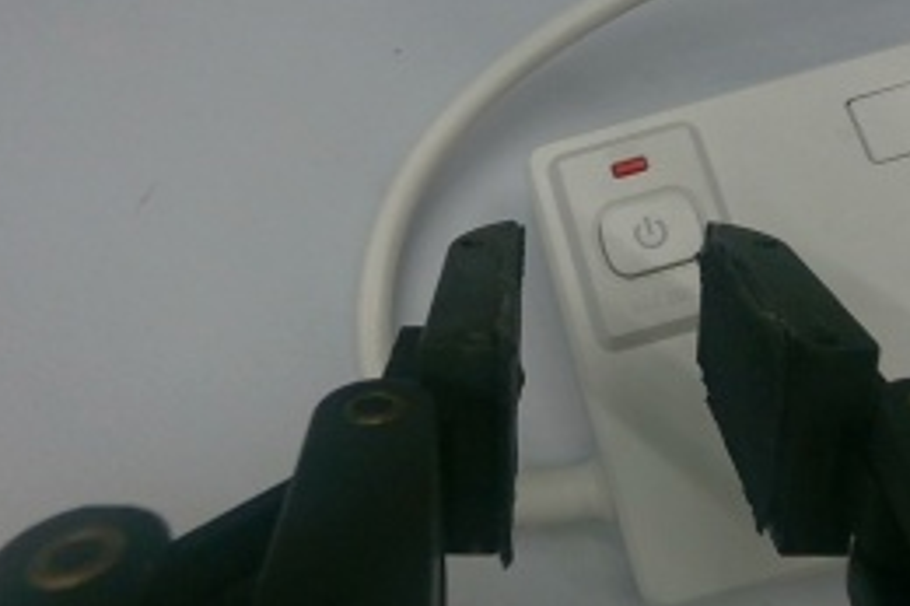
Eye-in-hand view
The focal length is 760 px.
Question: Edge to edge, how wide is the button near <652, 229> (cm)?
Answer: around 1.9 centimeters

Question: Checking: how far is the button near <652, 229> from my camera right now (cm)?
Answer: around 13.9 centimeters

